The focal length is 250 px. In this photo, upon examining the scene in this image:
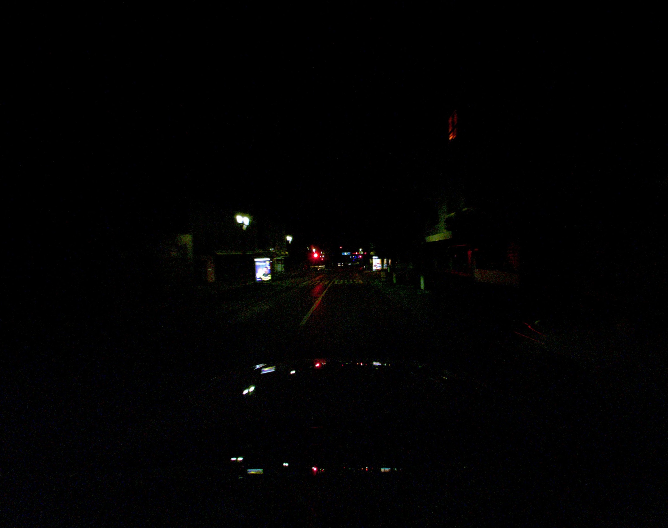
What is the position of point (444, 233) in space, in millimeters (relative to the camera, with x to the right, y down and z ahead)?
(6930, -1850, 16424)

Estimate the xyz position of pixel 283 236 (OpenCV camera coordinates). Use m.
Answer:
(-11.48, -5.39, 52.00)

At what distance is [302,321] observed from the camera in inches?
269

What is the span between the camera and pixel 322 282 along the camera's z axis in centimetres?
2157

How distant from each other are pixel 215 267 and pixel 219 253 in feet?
5.30

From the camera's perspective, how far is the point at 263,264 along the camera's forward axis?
66.8 feet

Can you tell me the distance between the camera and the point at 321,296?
471 inches

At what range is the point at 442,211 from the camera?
19.6 m

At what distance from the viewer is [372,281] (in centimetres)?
1841

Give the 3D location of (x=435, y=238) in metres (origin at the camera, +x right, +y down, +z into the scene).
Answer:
(7.01, -1.72, 18.09)

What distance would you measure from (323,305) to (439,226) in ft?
49.2

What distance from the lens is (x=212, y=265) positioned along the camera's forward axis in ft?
82.5

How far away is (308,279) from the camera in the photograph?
27119mm

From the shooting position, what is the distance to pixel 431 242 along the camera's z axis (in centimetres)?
1929
